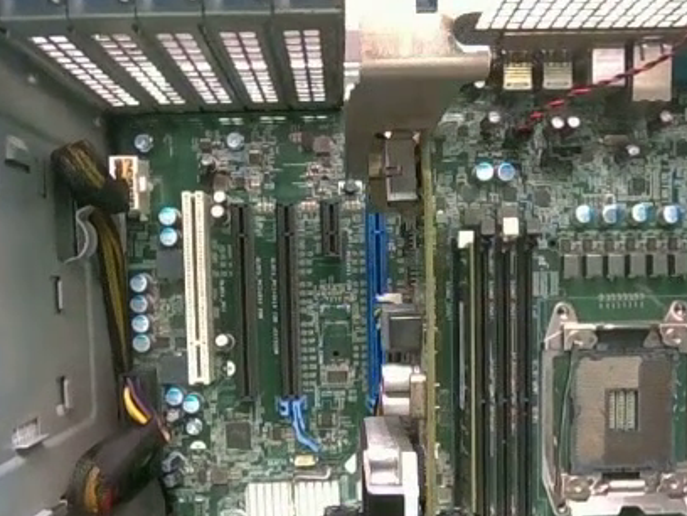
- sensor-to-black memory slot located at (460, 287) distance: 30 cm.
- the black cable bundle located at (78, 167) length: 3 cm.
